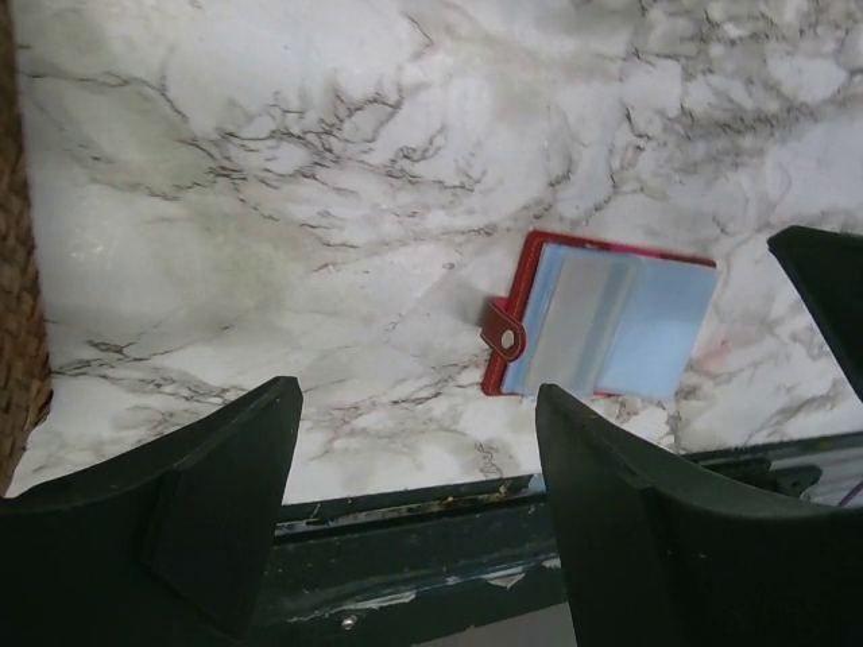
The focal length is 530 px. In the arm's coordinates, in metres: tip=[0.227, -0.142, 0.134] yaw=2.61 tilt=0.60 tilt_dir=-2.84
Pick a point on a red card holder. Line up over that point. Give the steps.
Red card holder: pixel (504, 333)
Going straight down, the gripper lands at: (313, 269)
Error right in the image ≈ 0.090 m
Error up in the image ≈ -0.038 m
Image right, in the arm's axes = (cos(yaw), sin(yaw)) = (cos(2.61), sin(2.61)) = (-0.862, 0.507)
Image up, in the arm's axes = (-sin(yaw), cos(yaw)) = (-0.507, -0.862)
Move = error right × image right + error up × image up = 0.090 × (-0.862, 0.507) + (-0.038) × (-0.507, -0.862) = (-0.058, 0.078) m
New position = tip + move = (0.227, -0.142) + (-0.058, 0.078) = (0.169, -0.064) m
Length of the move = √((-0.058)² + 0.078²) = 0.097 m
Already lined up (within 0.02 m)? 0.097 ≥ 0.02, so no
